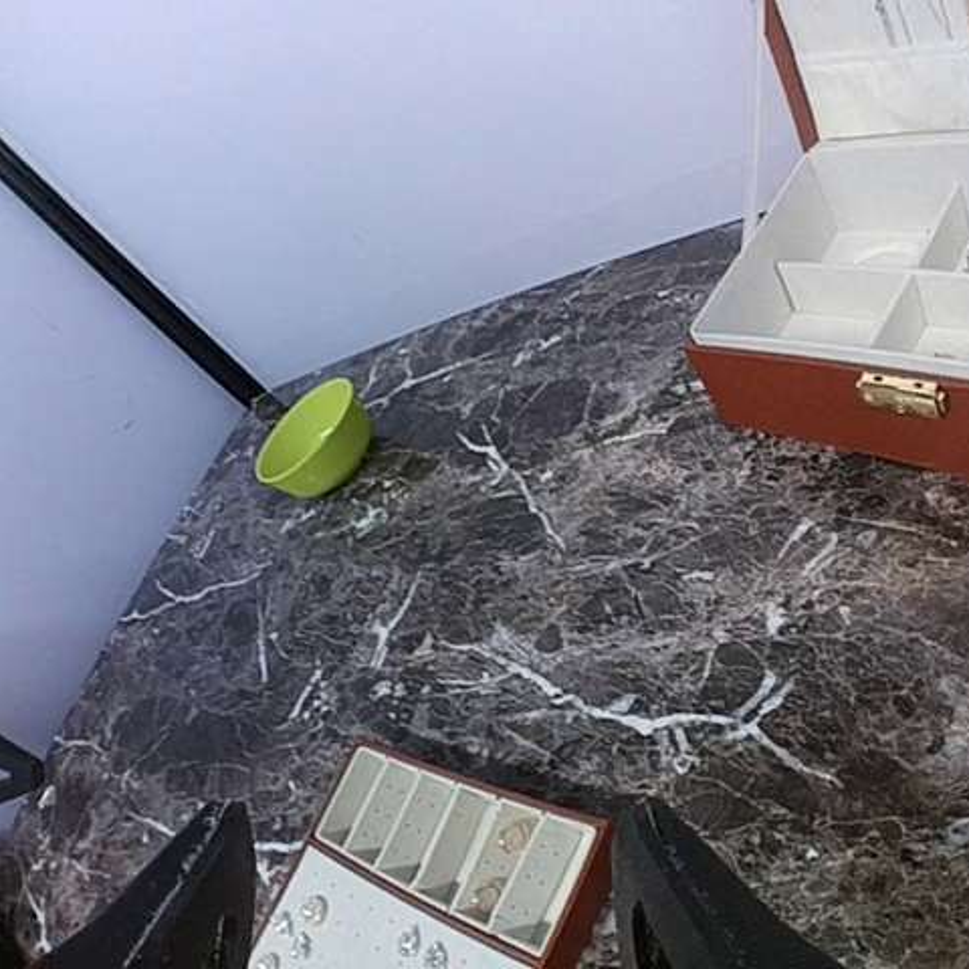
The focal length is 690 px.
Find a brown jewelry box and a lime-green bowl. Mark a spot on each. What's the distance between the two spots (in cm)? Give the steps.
Brown jewelry box: pixel (919, 160), depth ~ 28.6 cm
Lime-green bowl: pixel (332, 443), depth ~ 53.7 cm
Gap across the image ~ 37.6 cm
Depth gap = 53.7 - 28.6 = 25.1 cm
Total distance = sqrt(gap across the image**2 + depth gap**2) = sqrt(37.6**2 + 25.1**2) = 45.2 cm
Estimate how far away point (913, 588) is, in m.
0.22
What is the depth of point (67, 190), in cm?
75.3
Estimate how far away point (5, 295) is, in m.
0.73
